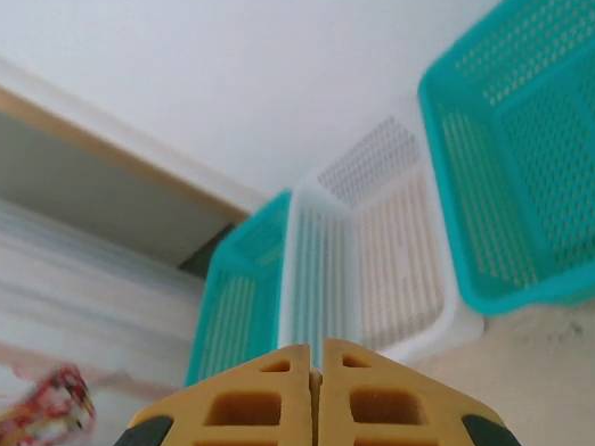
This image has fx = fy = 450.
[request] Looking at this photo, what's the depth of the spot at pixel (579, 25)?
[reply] The depth is 18.9 inches.
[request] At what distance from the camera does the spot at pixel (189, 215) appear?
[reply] 138.2 inches.
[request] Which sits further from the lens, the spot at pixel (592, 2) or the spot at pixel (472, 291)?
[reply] The spot at pixel (592, 2).
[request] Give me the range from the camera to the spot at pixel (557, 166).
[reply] That's 18.3 inches.
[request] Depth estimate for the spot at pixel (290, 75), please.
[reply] It's about 27.5 inches away.
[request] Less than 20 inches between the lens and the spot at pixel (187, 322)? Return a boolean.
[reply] false
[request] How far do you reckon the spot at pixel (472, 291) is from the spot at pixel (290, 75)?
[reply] I'd say 18.4 inches.
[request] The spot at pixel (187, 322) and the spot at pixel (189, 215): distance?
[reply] Roughly 99.6 inches.
